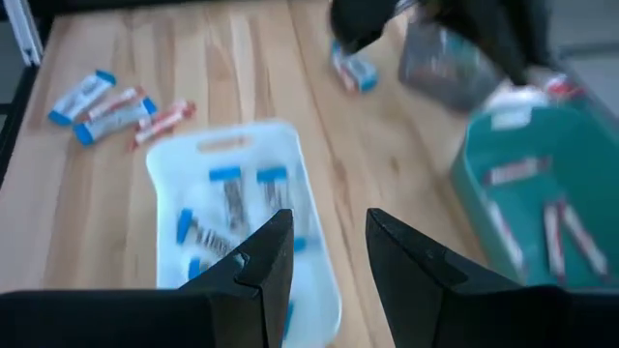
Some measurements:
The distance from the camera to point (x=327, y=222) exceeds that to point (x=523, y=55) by 14.0cm.
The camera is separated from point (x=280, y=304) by 7.6cm.
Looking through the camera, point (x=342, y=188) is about 35.8cm away.
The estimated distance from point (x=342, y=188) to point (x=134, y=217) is 22.7cm.
